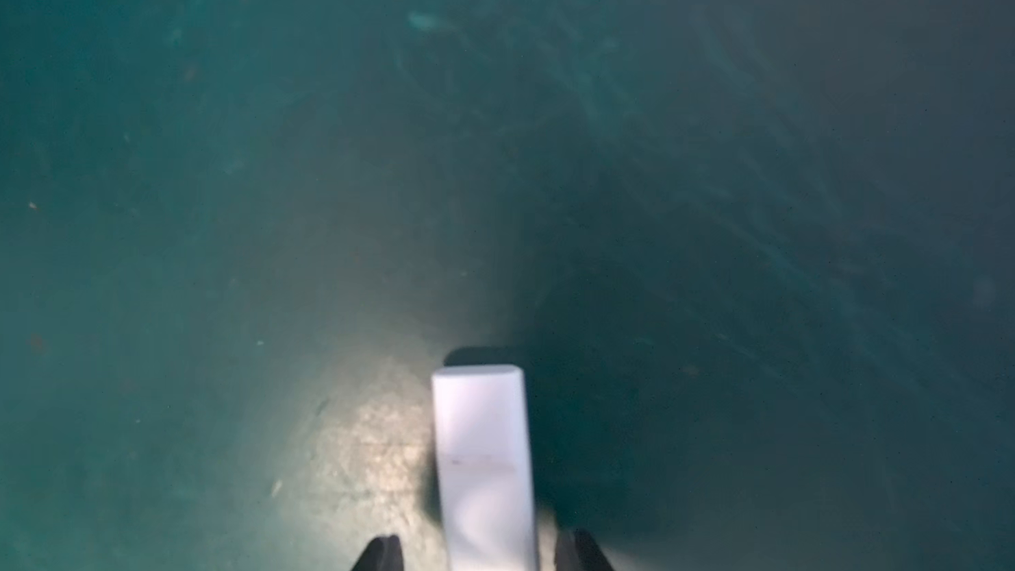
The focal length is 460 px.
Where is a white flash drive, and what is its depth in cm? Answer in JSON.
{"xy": [480, 412], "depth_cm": 9.3}
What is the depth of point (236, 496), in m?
0.114
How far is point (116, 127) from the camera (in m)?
0.108
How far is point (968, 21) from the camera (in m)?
0.082
